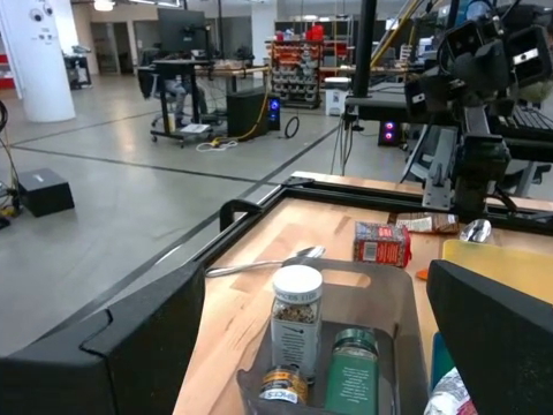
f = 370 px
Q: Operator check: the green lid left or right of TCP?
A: right
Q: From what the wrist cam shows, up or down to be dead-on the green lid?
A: down
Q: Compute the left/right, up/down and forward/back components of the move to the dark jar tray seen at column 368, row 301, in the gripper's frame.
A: right: 3.3 inches, down: 7.2 inches and forward: 10.3 inches
